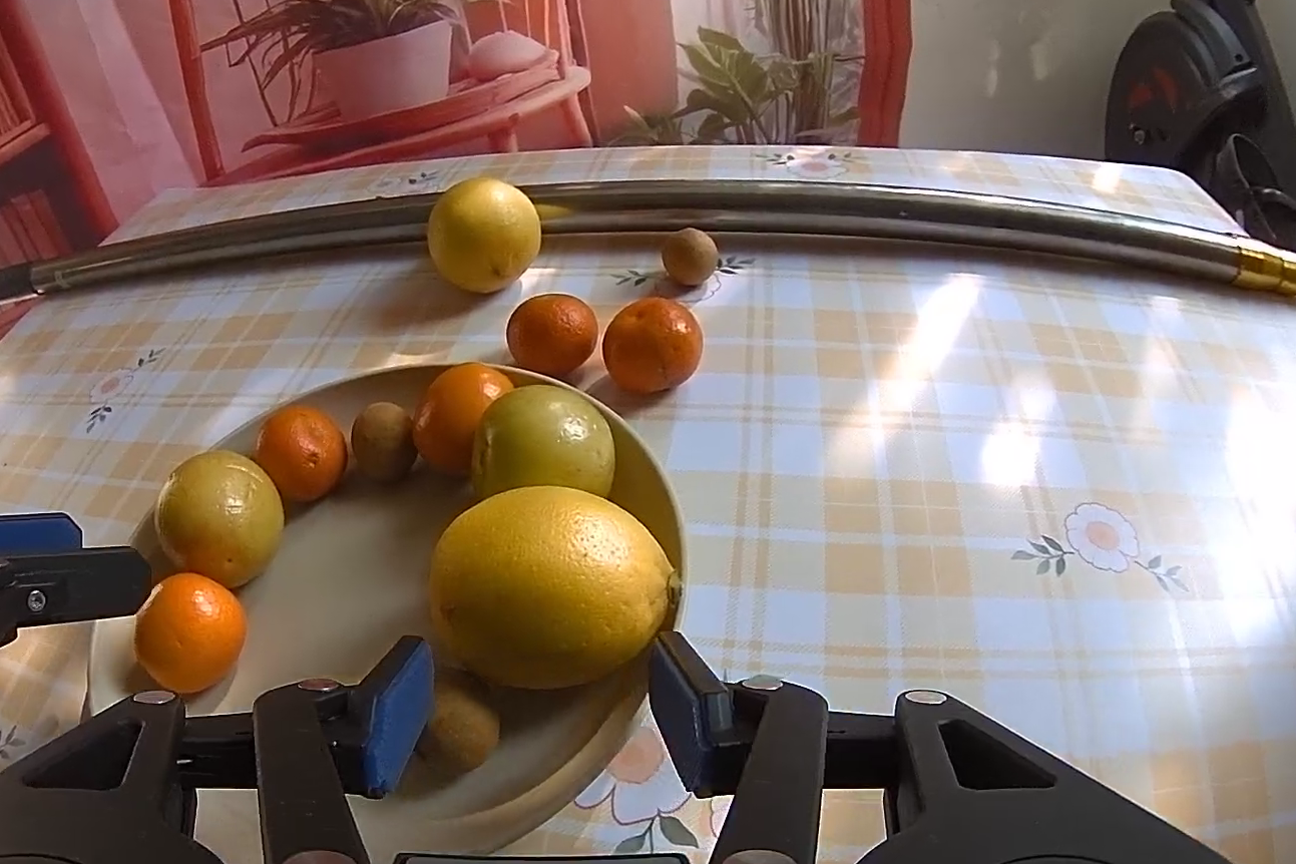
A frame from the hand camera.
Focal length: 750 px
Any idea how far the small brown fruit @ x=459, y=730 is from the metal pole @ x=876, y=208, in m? About 0.314 m apart.
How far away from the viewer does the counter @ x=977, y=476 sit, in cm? Around 23.7 cm.
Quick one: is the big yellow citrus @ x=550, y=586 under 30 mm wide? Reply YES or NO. NO
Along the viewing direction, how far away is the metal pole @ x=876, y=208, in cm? Close to 33.4 cm.
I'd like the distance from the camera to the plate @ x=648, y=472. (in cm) The plate @ x=648, y=472 sits about 23.0 cm away.
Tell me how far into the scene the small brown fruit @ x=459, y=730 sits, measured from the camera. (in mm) That's 185 mm.
